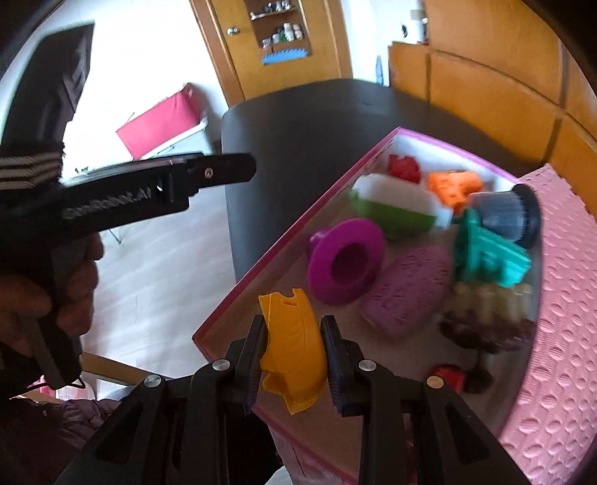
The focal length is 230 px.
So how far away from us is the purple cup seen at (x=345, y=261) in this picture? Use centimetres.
around 13.7 centimeters
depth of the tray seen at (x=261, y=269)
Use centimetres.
around 15.1 centimeters
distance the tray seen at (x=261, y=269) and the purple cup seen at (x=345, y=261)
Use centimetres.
around 5.4 centimeters
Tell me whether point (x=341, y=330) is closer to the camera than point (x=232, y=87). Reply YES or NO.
YES
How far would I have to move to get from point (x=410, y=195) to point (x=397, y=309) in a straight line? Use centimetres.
around 7.3 centimeters
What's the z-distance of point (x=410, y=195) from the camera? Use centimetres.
around 13.1 centimeters
